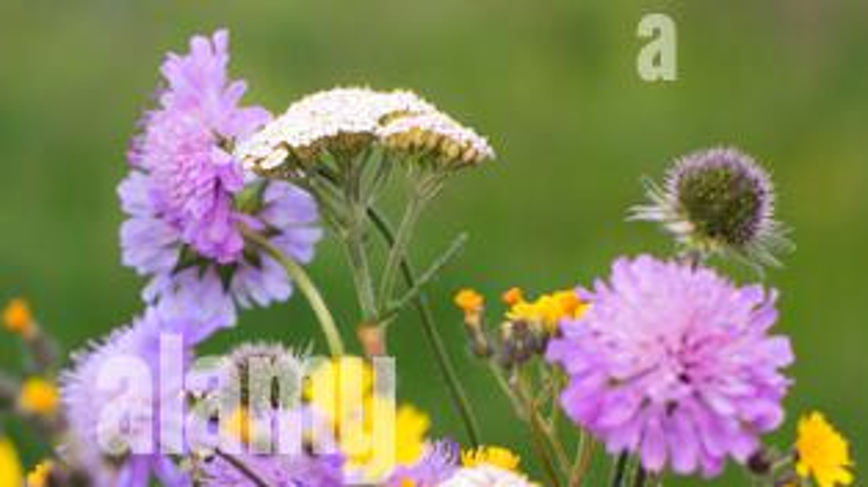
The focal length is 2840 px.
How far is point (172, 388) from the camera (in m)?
0.403
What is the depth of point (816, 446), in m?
0.408
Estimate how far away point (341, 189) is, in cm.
45.4
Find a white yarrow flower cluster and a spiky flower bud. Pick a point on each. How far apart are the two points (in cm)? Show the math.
White yarrow flower cluster: pixel (357, 128), depth ≈ 44.1 cm
Spiky flower bud: pixel (717, 206), depth ≈ 44.3 cm
Offset across the image ≈ 5.7 cm
Depth offset = 44.3 - 44.1 = 0.2 cm
Distance = √(offset across the image² + depth offset²) = √(5.7² + 0.2²) = 5.7 cm
